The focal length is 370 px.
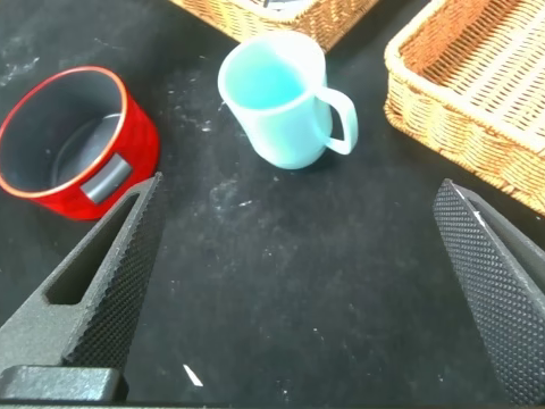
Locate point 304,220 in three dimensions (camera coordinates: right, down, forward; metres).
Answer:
(0.028, 0.014, 0.319)

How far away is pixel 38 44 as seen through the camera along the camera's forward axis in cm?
53.4

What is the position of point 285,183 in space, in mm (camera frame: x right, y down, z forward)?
(12, -19, 339)

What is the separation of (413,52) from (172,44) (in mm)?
298

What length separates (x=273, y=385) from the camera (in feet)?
0.896

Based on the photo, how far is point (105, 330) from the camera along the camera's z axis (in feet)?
0.264

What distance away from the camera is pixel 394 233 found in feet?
0.964

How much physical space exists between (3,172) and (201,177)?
0.185 m

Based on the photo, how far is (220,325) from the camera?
30.2cm

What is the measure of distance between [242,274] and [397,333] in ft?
0.430

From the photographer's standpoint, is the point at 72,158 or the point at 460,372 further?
the point at 72,158

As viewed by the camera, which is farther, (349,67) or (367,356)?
(349,67)

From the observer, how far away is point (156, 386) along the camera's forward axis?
295 mm

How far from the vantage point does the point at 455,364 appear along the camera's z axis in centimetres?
24.7

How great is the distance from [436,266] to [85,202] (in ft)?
1.007

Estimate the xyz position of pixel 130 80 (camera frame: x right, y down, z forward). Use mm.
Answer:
(-174, -152, 452)

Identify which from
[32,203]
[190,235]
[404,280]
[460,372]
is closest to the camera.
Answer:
[460,372]

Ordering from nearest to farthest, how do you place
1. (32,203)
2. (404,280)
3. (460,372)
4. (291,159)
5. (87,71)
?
(460,372), (404,280), (291,159), (87,71), (32,203)

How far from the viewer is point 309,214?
1.050 feet

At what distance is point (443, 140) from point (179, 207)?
0.241 metres

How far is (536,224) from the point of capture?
26.8 centimetres

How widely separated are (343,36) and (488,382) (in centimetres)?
33.9

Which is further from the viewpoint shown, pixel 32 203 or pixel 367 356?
pixel 32 203
